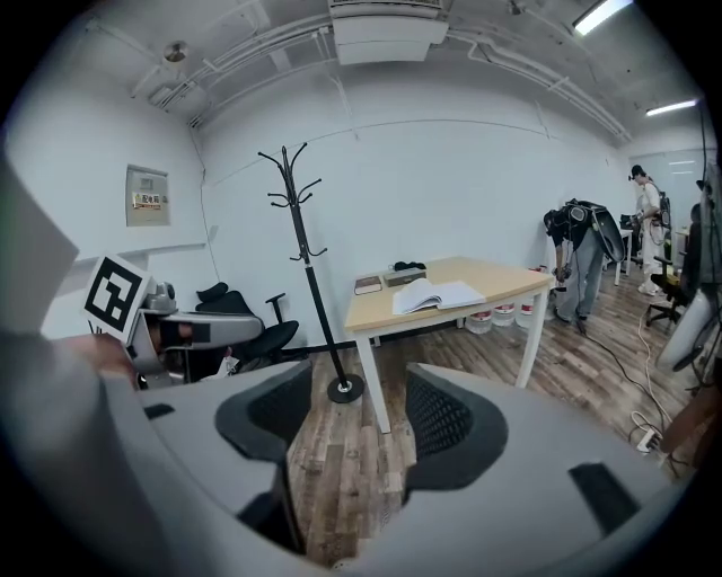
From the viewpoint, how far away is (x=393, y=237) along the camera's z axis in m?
1.516

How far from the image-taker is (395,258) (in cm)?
156.1

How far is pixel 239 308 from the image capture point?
156.7 centimetres

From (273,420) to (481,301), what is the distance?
0.695m

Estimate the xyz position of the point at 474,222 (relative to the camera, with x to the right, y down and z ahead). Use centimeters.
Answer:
(112.3, -60.0, 144.6)

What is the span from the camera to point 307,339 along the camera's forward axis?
1.767 metres

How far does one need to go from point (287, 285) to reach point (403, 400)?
1.432m

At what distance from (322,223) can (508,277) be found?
1459 mm

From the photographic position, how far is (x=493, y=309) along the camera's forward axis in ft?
4.883

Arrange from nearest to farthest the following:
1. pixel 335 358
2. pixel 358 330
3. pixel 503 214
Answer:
pixel 358 330 → pixel 335 358 → pixel 503 214

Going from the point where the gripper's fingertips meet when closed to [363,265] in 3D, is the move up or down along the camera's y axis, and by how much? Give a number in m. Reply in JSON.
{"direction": "up", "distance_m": 0.223}

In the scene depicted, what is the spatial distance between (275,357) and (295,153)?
196.1 cm

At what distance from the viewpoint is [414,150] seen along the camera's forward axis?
1.321 meters

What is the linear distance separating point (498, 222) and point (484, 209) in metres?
0.216

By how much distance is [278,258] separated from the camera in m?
1.583

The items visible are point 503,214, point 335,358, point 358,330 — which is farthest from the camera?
point 503,214

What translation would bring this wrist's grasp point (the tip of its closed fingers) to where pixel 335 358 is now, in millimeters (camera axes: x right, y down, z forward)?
(-167, 484, 1040)

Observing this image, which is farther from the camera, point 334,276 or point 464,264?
point 334,276

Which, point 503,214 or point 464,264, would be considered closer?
point 464,264

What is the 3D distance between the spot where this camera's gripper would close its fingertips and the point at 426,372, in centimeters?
5.1

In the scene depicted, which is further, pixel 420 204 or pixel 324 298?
pixel 324 298

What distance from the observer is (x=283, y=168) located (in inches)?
35.31

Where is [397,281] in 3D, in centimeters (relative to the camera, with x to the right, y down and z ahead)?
(22.2, -1.4, 99.5)

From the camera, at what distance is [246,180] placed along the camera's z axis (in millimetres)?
1420

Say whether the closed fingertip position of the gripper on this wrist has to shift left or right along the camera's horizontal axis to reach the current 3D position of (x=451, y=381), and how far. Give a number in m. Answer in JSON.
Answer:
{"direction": "right", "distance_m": 0.047}

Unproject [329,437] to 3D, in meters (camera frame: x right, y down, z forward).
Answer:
(-0.184, 0.941, 0.821)

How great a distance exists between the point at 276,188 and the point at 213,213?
0.859 meters
